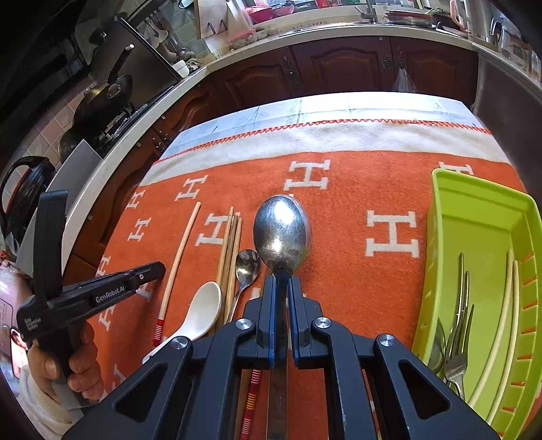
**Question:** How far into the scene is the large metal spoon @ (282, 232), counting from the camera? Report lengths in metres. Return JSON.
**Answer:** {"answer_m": 0.129}

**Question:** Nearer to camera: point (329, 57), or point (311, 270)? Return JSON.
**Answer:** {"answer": "point (311, 270)"}

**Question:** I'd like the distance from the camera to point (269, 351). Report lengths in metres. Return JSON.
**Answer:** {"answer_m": 0.066}

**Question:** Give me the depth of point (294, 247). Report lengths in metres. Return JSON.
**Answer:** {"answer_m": 0.128}

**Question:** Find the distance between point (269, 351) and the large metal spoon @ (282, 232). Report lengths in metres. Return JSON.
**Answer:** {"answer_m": 0.076}

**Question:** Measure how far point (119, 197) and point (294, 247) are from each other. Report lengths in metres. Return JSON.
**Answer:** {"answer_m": 0.512}

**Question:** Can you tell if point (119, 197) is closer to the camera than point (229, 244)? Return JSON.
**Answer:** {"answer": false}

